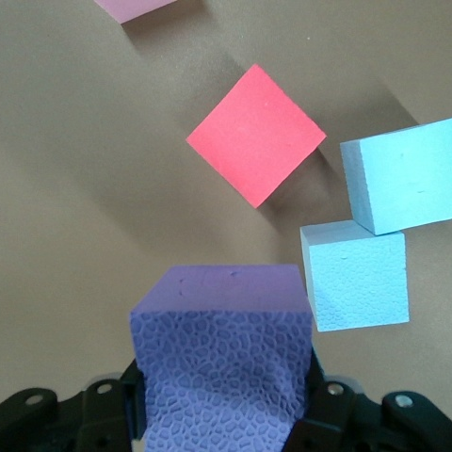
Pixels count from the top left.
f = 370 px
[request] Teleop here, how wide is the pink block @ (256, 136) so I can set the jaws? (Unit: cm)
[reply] 6.0 cm
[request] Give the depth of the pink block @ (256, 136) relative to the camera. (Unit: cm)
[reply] 21.9 cm
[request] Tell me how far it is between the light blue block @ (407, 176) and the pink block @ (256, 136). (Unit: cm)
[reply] 9.4 cm
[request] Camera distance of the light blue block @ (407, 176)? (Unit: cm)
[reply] 21.9 cm
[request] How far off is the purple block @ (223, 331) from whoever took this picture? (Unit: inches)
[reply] 4.8 in
